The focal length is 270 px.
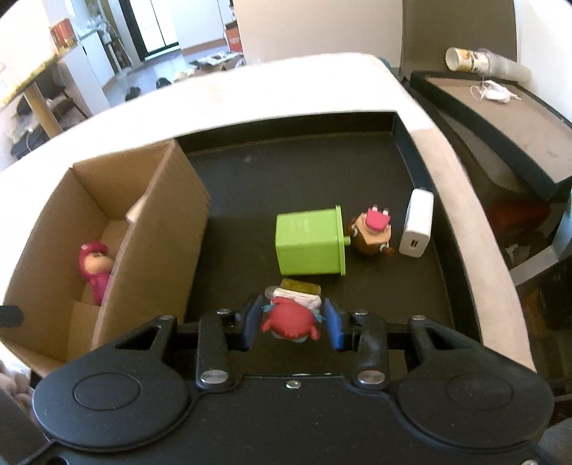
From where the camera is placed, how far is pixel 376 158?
0.909 ft

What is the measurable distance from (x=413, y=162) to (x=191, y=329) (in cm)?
25.4

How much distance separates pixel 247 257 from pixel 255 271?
1.6 centimetres

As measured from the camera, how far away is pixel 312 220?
187mm

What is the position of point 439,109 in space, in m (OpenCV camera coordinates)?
(0.250, -0.216, 0.371)

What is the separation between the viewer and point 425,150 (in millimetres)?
266

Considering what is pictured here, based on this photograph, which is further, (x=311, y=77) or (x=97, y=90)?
(x=97, y=90)

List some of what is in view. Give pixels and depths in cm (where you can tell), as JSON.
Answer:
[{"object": "dark side table", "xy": [501, 114], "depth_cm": 35.5}, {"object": "cup", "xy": [461, 59], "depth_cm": 41.2}, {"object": "beer mug", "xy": [301, 287]}, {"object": "box", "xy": [107, 229], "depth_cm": 25.4}, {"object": "black tray", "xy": [286, 172], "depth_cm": 27.9}, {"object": "white charger", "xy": [417, 224], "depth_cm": 18.9}]

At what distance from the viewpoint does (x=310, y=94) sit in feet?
1.221

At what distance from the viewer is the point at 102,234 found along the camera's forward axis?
0.251 m

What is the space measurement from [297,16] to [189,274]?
141.1cm

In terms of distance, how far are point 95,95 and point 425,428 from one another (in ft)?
6.835

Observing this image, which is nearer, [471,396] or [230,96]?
[471,396]

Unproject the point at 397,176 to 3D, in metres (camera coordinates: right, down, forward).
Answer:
(0.109, -0.062, 0.260)

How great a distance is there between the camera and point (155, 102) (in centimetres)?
46.3

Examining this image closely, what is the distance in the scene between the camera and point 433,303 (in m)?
0.186

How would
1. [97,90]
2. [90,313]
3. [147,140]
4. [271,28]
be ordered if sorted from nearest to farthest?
[90,313] < [147,140] < [271,28] < [97,90]

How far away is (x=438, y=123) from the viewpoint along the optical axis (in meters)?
0.379
